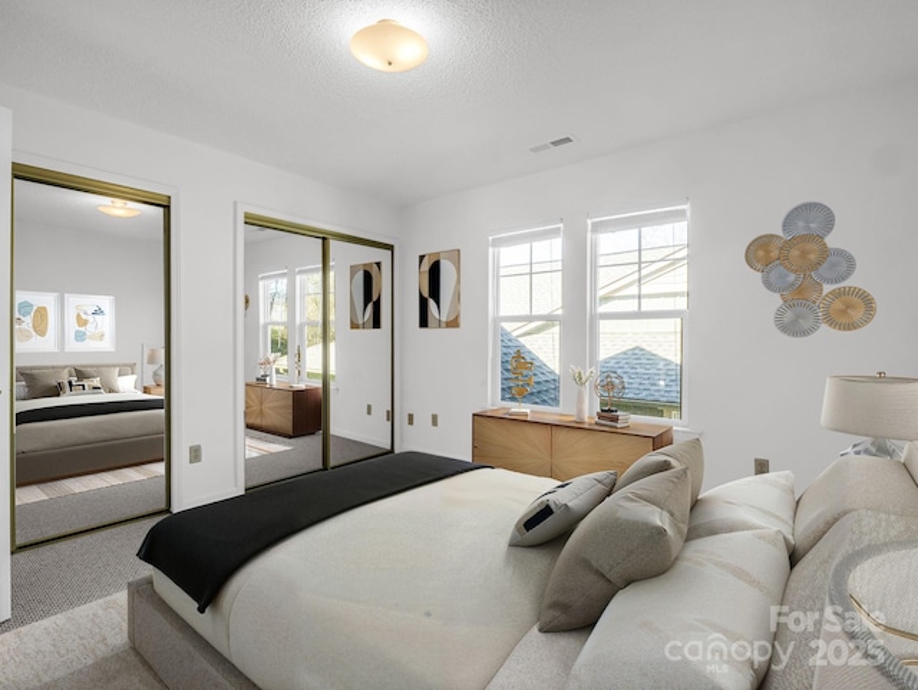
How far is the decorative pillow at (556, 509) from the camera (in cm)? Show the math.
Opposite edges: (509, 544), (616, 472)
Real span ≈ 41.5 cm
Span in pixels = √((616 − 509)² + (544 − 472)²) = 129 px
Focal length ≈ 490 px
Depth = focal length × real span / span in pixels = 490 × 41.5 / 129 = 157.6 cm
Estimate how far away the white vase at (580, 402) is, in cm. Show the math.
Opposite edges: (582, 385), (581, 422)
Real span ≈ 27.2 cm
Span in pixels = √((582 − 581)² + (422 − 385)²) = 37 px
Depth = focal length × real span / span in pixels = 490 × 27.2 / 37 = 360.2 cm
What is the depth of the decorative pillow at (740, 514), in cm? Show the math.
Opposite edges: (691, 511), (795, 511)
Real span ≈ 31.4 cm
Span in pixels = 795 − 691 = 104 px
Depth = focal length × real span / span in pixels = 490 × 31.4 / 104 = 147.9 cm
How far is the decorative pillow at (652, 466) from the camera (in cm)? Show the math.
Opposite edges: (616, 481), (702, 481)
Real span ≈ 28.9 cm
Span in pixels = 702 − 616 = 86 px
Depth = focal length × real span / span in pixels = 490 × 28.9 / 86 = 164.7 cm
